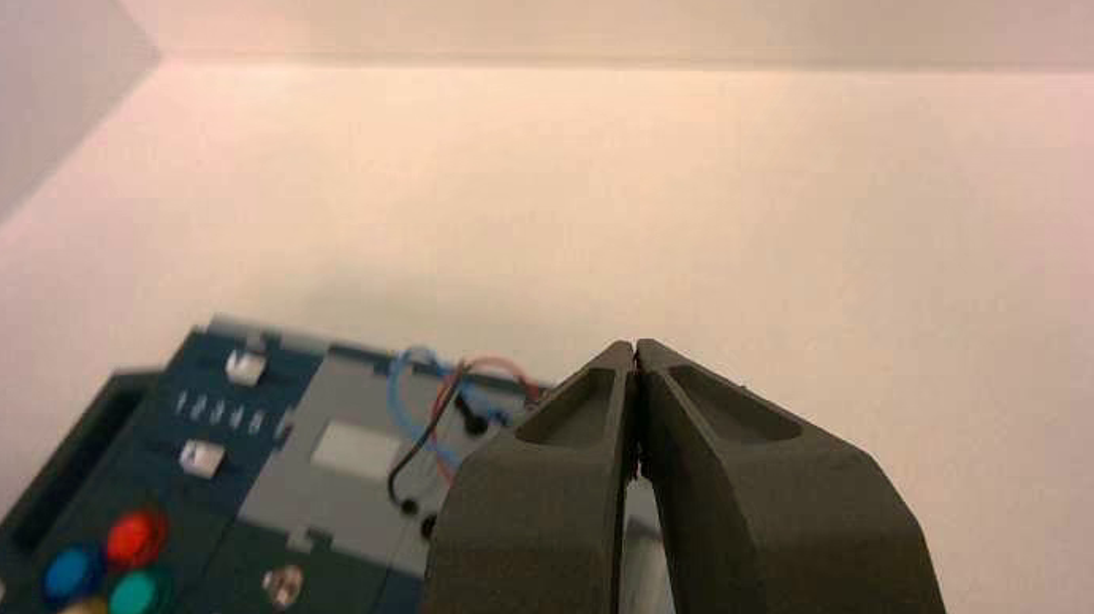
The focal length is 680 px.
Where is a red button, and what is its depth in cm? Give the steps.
Position in the image: (138, 534)
Edge pixels: (106, 539), (163, 539)
Apparent span = 163 − 106 = 57 px
Real span ≈ 2.9 cm
Distance = focal length × real span / apparent span = 680 × 2.9 / 57 = 34.6 cm
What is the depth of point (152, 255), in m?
0.632
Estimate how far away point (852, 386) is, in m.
0.430
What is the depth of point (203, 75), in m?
0.821
